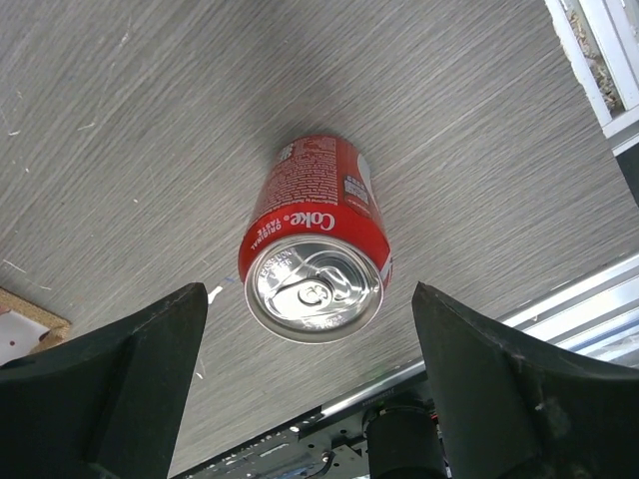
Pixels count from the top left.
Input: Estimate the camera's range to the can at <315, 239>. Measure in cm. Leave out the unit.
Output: 14.4
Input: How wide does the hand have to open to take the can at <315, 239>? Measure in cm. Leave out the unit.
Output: 6.2
